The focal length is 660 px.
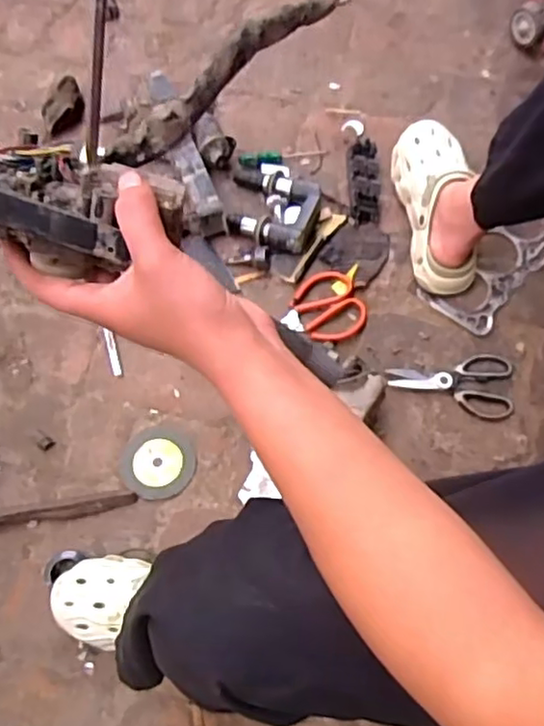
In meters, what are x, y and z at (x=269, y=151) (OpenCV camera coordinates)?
(-0.003, -0.340, 1.115)

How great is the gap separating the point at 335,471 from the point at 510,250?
0.813 metres

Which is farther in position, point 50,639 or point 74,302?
point 50,639

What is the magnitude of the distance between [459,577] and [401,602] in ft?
0.101

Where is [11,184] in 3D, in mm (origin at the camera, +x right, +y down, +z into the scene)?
(-137, -92, 364)

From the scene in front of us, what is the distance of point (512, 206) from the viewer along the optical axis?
800 millimetres

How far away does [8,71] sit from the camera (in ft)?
3.879

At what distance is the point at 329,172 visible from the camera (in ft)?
3.603

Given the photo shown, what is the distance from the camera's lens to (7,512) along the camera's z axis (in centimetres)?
86.0

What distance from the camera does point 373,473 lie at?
33.5 centimetres

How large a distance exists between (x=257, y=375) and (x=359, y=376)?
516 millimetres

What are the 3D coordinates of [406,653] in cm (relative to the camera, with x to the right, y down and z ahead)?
(6.4, 13.8, 29.7)

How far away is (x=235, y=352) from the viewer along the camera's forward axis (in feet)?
1.141

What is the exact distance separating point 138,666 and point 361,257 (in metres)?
0.675

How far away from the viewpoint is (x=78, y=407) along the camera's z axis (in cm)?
94.7

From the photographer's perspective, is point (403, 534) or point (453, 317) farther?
point (453, 317)

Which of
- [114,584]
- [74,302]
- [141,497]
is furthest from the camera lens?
[141,497]

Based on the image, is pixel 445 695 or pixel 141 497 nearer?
pixel 445 695

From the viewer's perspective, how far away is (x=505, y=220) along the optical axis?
865mm

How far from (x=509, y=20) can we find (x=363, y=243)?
54.6 cm

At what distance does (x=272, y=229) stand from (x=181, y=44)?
430 millimetres

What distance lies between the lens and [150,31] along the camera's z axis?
124.5cm

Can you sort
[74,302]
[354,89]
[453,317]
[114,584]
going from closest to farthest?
[74,302] < [114,584] < [453,317] < [354,89]
